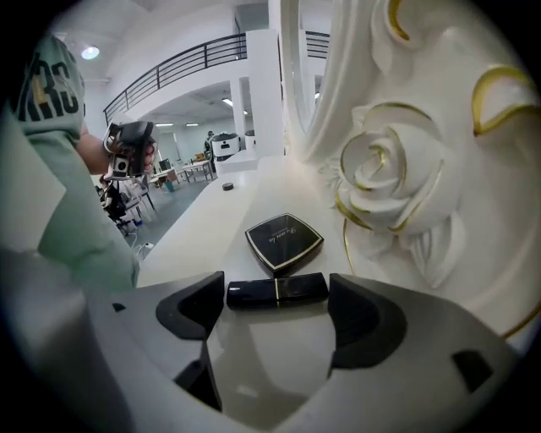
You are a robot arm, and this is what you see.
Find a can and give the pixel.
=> not in the image
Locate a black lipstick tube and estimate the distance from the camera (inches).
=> <276, 292>, 4 inches
